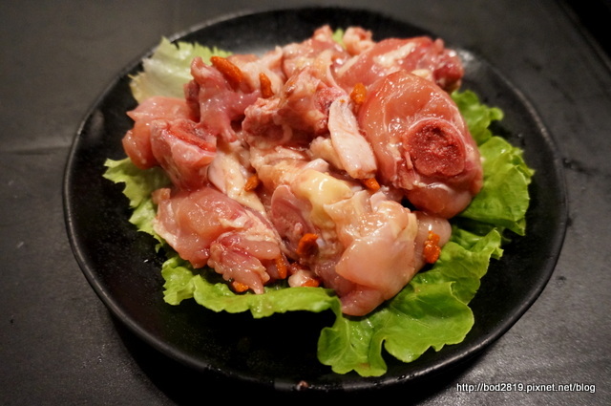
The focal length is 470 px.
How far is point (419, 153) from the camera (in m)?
0.20
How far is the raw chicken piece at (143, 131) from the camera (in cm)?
23.0
